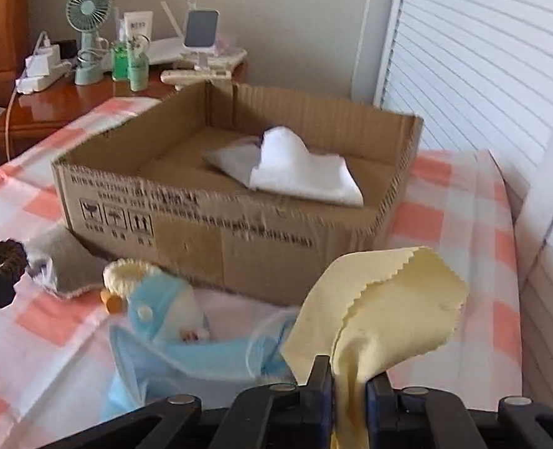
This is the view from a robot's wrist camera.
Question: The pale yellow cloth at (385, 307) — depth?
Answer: ~125 millimetres

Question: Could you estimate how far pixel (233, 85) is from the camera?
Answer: ~507 millimetres

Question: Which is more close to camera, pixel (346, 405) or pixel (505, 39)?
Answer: pixel (346, 405)

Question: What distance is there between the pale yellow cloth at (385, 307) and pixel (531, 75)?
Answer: ~469 millimetres

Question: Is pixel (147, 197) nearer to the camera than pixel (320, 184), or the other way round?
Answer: pixel (147, 197)

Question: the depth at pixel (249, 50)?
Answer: ~1073 millimetres

